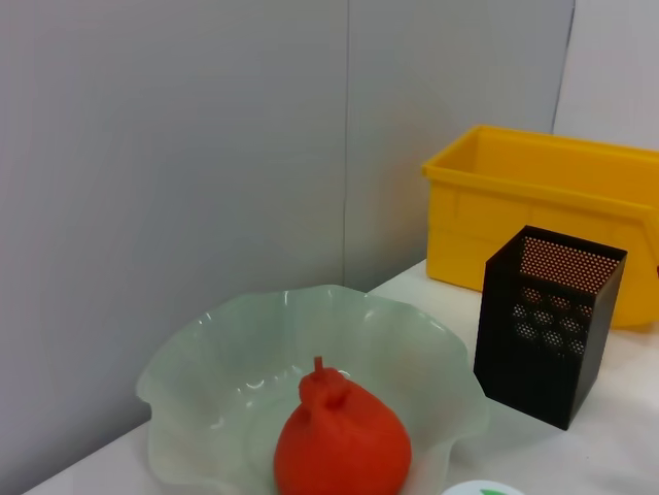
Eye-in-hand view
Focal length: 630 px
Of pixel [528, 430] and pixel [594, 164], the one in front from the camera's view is pixel [528, 430].
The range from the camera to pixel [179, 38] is 40.2 centimeters.
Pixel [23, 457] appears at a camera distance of 41.4 centimeters.
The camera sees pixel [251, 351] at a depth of 46.4 centimeters.
